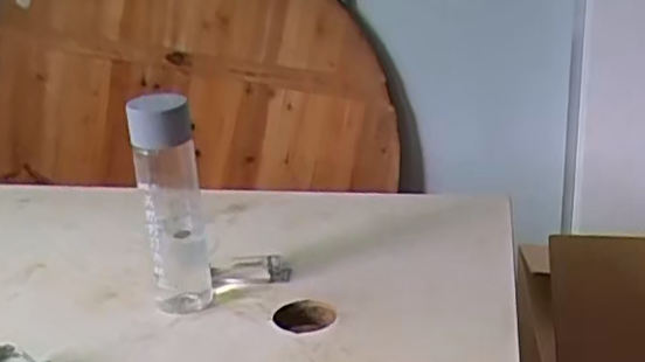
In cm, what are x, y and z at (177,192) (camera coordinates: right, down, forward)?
(-13.9, 1.1, 65.6)

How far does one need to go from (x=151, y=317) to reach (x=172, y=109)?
19.8 centimetres

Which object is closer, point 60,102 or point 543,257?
point 543,257

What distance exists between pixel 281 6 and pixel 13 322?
3.737ft

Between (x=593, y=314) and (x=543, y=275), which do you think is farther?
(x=543, y=275)

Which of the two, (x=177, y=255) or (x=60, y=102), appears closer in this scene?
(x=177, y=255)

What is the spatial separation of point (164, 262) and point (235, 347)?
0.113 meters

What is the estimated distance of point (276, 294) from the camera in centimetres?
67.6

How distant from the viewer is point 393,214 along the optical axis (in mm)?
825

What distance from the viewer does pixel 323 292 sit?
0.683 meters

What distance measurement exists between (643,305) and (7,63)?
1.358 m

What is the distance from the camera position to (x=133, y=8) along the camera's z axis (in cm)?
160.4

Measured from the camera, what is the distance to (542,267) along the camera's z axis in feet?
3.812

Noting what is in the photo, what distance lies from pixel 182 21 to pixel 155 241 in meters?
1.049

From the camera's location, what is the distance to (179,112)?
24.07 inches

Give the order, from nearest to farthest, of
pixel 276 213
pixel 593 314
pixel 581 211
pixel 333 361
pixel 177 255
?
pixel 333 361 → pixel 177 255 → pixel 276 213 → pixel 593 314 → pixel 581 211

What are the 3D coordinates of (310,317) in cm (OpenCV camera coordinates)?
(-1.2, 13.1, 66.0)

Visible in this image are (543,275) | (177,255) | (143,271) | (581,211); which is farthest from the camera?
(581,211)

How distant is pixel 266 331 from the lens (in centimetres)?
61.6

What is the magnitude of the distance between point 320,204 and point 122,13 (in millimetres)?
949

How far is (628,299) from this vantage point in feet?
3.189

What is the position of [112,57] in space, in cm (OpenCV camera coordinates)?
(-48.4, -28.4, 157.9)

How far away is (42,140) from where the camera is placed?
1.650 meters
